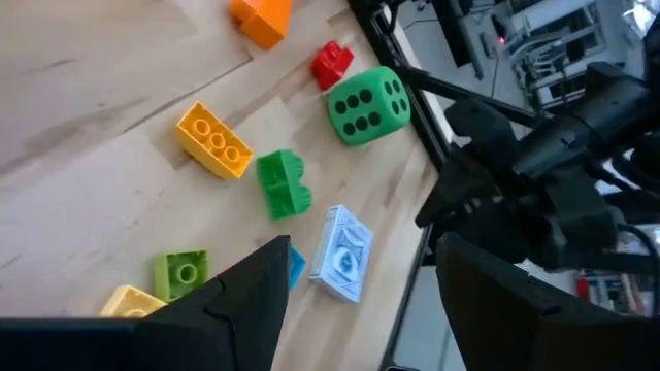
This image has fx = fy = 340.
1. Could a parallel gripper set to 9 centimeters close around the small red block at <330, 63>?
yes
2. How far off is the green block at <283, 184> from whoever took this picture?
31.1 centimeters, roughly.
3. What is the distance between the lime block at <183, 273> and the yellow block at <212, 141>, measured point to point?
I get 10.8 centimeters.
4. I'm curious how long the yellow block at <212, 141> is.
Around 6.3 centimeters long.
5. Which is closer: the lime block at <183, 273>, the yellow block at <212, 141>?
It's the lime block.
6. What depth does the camera see the green die at <367, 105> at?
39.9 centimeters, roughly.
7. Set the gripper width for the yellow block at <212, 141>: how wide is it?
I'd say 3.8 centimeters.
